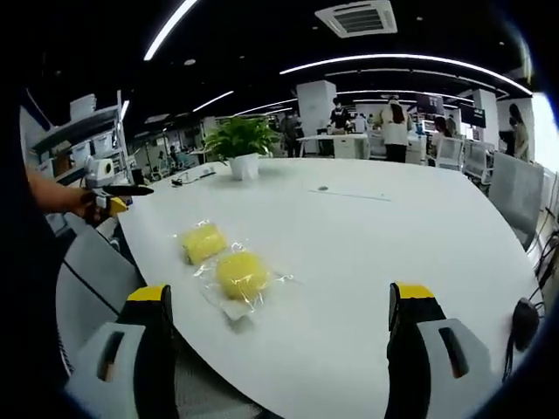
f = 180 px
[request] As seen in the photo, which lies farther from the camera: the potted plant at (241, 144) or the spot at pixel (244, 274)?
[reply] the potted plant at (241, 144)
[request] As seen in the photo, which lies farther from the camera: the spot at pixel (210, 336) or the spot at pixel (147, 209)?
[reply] the spot at pixel (147, 209)
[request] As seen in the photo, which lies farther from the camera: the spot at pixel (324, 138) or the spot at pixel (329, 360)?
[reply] the spot at pixel (324, 138)
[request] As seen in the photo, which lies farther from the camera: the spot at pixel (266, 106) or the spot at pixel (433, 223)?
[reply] the spot at pixel (266, 106)
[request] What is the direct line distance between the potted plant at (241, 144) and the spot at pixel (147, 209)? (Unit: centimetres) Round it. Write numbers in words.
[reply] fifty-eight centimetres
